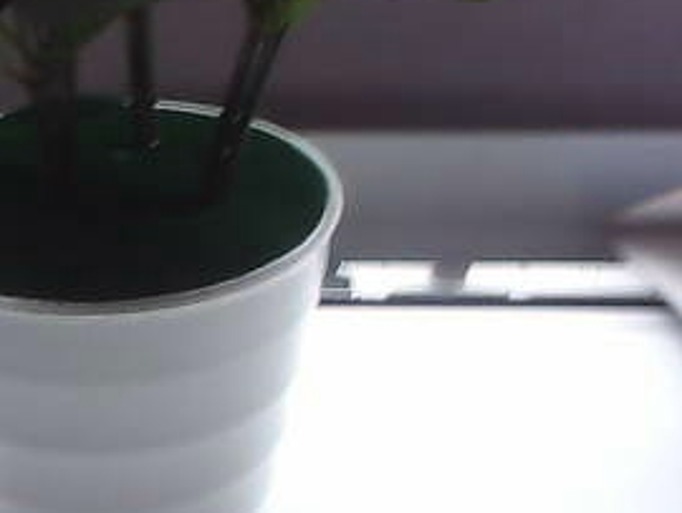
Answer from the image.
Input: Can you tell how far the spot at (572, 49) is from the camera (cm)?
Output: approximately 67.4 centimeters
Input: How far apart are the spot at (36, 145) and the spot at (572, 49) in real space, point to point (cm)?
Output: approximately 36.6 centimeters
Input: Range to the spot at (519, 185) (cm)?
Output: approximately 67.4 centimeters
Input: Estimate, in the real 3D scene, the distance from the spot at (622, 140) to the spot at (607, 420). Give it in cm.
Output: approximately 20.4 centimeters
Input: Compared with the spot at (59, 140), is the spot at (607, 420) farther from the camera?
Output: yes
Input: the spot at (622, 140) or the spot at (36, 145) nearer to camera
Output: the spot at (36, 145)
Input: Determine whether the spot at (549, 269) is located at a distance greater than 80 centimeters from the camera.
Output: no
